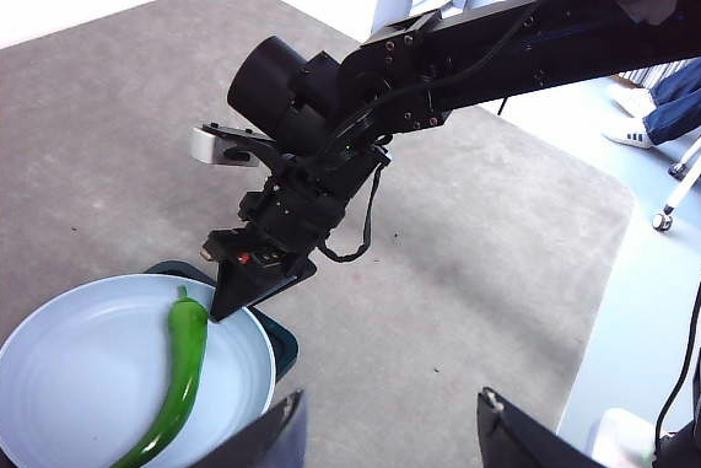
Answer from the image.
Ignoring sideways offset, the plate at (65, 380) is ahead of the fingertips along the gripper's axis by 28 centimeters.
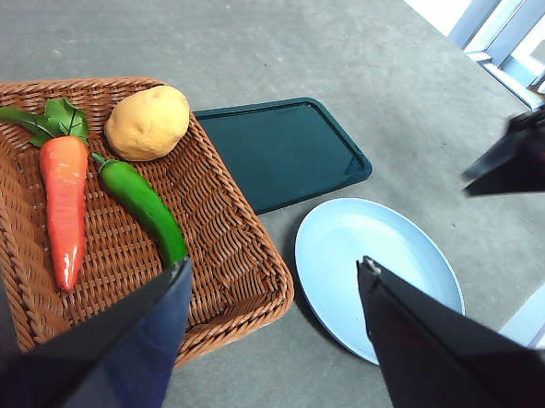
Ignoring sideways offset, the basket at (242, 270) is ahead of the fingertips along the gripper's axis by 23 centimeters.
